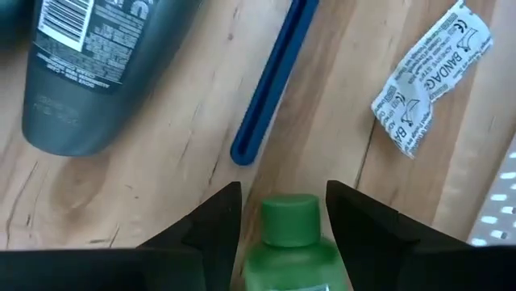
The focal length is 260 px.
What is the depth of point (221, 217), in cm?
7.3
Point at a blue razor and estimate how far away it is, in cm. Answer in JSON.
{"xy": [274, 77], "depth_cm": 10.8}
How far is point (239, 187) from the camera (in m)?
0.10
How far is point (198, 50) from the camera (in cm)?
11.1
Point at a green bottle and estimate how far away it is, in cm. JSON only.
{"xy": [287, 238], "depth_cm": 10.0}
